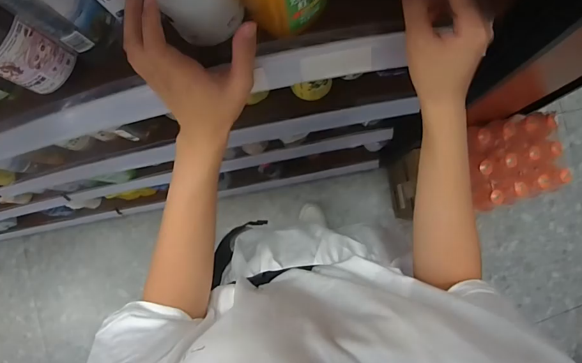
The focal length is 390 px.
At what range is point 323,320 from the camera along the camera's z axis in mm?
270

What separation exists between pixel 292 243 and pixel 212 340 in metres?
0.235

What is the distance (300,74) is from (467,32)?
0.159 metres

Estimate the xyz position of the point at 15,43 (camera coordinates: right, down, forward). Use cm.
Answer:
(-22.6, -11.6, 25.2)

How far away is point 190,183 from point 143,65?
4.59 inches

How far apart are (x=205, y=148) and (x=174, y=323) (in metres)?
0.165

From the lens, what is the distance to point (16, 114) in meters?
0.376

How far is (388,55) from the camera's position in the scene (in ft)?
1.155

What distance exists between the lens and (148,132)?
631mm

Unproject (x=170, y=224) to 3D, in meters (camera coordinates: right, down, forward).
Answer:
(-0.115, 0.042, 0.362)

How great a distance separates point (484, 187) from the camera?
2.345 feet

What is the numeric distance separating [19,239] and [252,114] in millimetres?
1638

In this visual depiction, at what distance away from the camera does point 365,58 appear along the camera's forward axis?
35.1 centimetres

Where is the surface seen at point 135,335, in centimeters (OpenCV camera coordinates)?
(-14.4, 14.5, 32.8)

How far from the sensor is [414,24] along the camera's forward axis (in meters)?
0.265

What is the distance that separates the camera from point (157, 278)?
1.216 ft

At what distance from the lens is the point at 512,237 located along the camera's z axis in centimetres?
134.1
